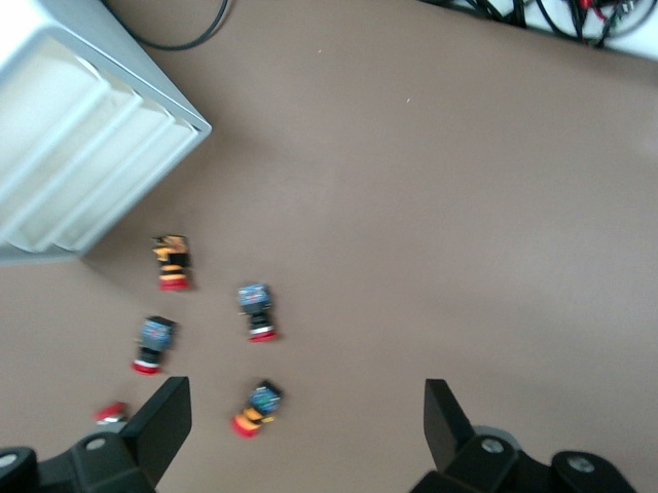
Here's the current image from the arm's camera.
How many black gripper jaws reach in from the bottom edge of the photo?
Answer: Two jaws
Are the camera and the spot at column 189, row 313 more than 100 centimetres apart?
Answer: No
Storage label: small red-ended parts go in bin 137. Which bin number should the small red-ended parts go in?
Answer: The small red-ended parts should go in bin 137.
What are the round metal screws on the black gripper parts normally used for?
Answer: Fastening parts together
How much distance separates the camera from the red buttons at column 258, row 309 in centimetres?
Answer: In camera coordinates, the red buttons at column 258, row 309 have a depth of 53.7 centimetres.
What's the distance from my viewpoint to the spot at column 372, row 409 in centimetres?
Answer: The picture puts the spot at column 372, row 409 at a depth of 55.1 centimetres.
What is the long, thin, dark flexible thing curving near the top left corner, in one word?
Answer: Cable
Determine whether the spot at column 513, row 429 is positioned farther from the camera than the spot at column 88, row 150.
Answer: Yes
